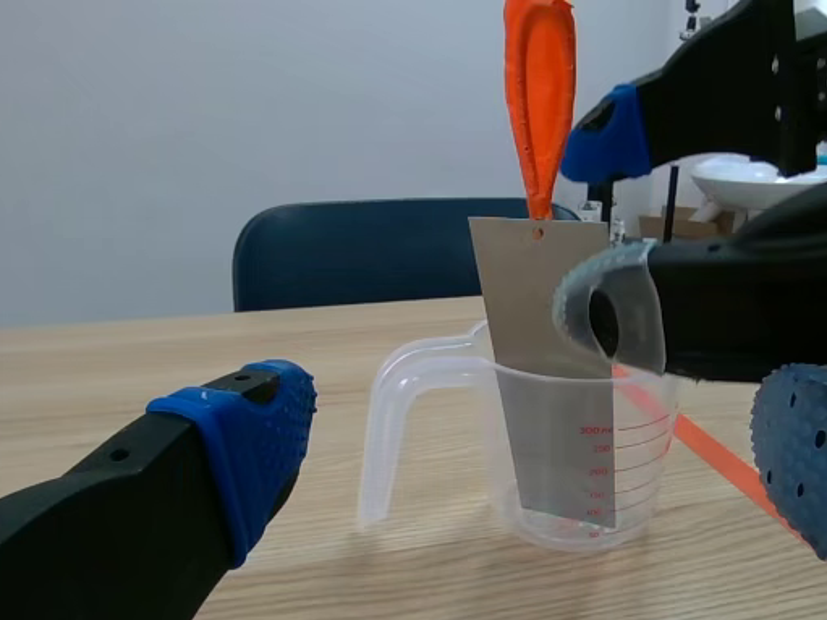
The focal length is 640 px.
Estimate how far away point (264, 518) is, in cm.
10.8
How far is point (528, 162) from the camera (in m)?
0.176
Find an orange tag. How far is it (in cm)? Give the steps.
Position in the image: (541, 25)
Edges: (510, 110), (572, 110)
Size in the image = 572 - 510 = 62 px
Physical size ≈ 1.6 cm
Distance = focal length * physical size / size in the image = 640 * 1.6 / 62 = 16.5 cm
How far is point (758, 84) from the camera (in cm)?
20.1
